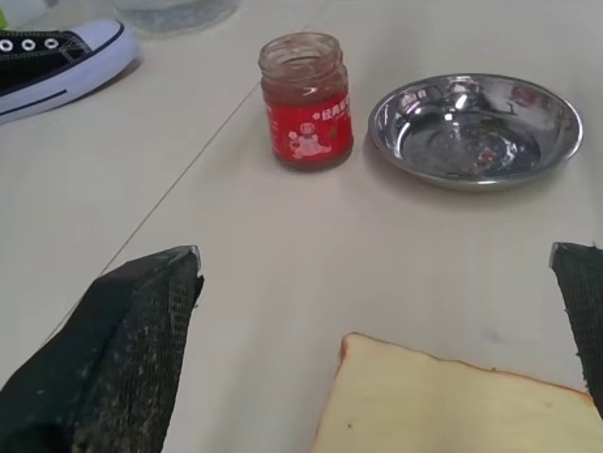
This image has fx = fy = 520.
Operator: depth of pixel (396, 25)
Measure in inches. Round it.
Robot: 22
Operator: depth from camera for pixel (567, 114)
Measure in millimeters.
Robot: 328
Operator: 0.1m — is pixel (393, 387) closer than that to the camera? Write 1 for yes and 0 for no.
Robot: 0
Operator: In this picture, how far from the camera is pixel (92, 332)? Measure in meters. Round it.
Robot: 0.07
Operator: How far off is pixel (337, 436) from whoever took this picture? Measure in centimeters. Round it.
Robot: 21
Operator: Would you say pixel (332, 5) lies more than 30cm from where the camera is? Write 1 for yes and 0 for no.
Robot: 1
